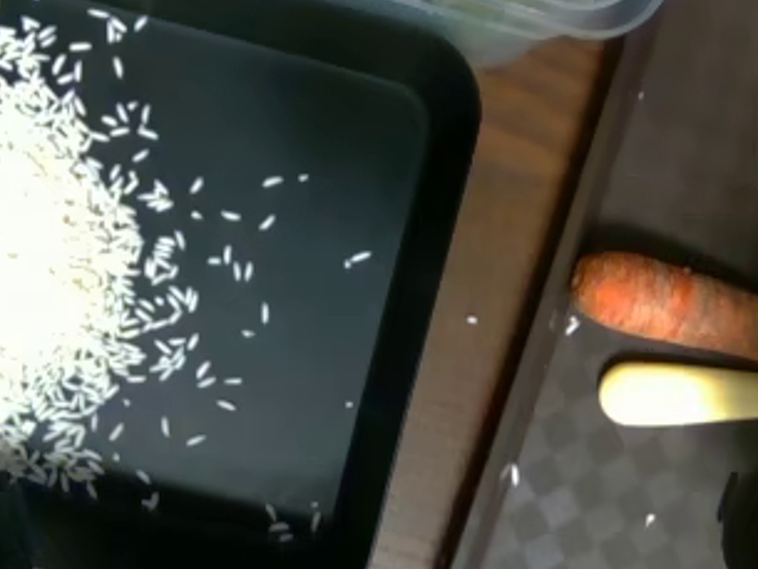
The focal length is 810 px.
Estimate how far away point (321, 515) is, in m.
0.282
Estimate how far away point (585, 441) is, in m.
0.293
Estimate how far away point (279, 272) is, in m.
0.282
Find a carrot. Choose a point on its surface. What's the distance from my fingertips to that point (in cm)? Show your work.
Where the fingertips would meet: pixel (364, 510), depth ≈ 9.5 cm
Carrot: pixel (649, 299), depth ≈ 26.9 cm
Ahead = object depth - fingertip depth = 26.9 - 9.5 = 17.4 cm
Right of the fingertips ≈ 9.3 cm
Down from the fingertips ≈ -0.9 cm
Straight-line distance = sqrt(ahead^2 + right^2 + down^2) = sqrt(17.4^2 + 9.3^2 + (-0.9)^2) = 19.7 cm
